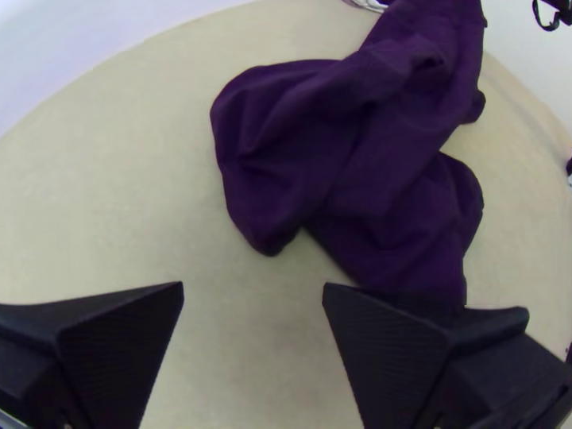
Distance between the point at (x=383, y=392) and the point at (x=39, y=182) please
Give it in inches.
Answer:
12.4 in
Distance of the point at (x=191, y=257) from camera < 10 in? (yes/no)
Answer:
Yes.
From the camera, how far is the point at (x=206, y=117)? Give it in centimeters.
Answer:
Depth: 23.9 cm.
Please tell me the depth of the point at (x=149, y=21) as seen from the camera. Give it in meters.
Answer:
Roughly 0.361 m.
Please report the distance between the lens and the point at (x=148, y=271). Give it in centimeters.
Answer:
About 17.0 cm.
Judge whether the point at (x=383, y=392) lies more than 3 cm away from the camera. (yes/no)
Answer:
Yes.
